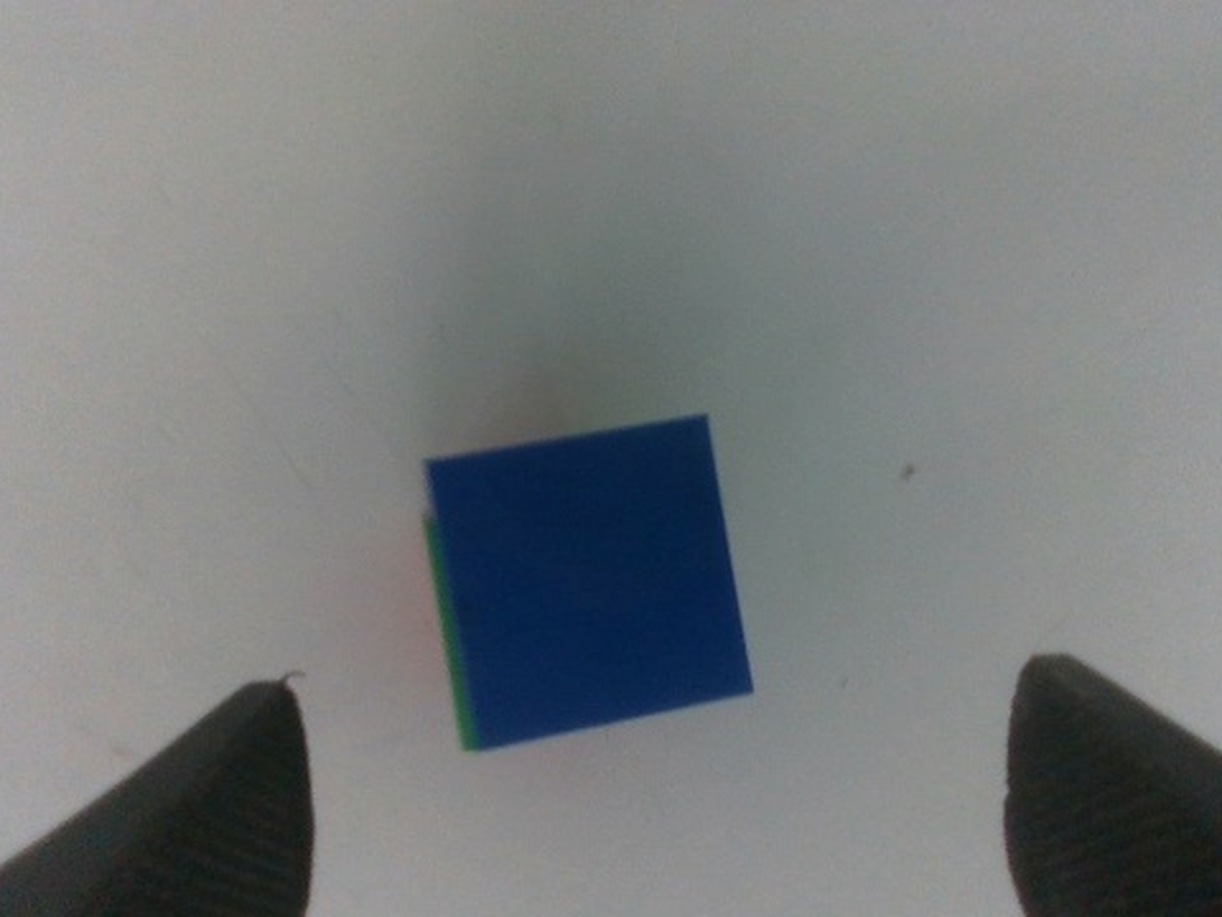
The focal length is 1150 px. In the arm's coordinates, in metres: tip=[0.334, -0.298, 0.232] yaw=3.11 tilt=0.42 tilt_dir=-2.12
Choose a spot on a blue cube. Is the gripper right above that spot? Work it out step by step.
Blue cube: pixel (589, 579)
Spot straight below the gripper: (564, 660)
Error right in the image ≈ 0.005 m
Error up in the image ≈ 0.012 m
Image right, in the arm's axes = (cos(yaw), sin(yaw)) = (cos(3.11), sin(3.11)) = (-1.000, 0.032)
Image up, in the arm's axes = (-sin(yaw), cos(yaw)) = (-0.032, -1.000)
Move = error right * image right + error up * image up = 0.005 * (-1.000, 0.032) + 0.012 * (-0.032, -1.000) = (-0.005, -0.012) m
Target = tip + move = (0.334, -0.298) + (-0.005, -0.012) = (0.329, -0.310) m
Distance to move = sqrt((-0.005)^2 + (-0.012)^2) = 0.013 m
Lined up (within 0.02 m)? 0.013 < 0.02, so yes
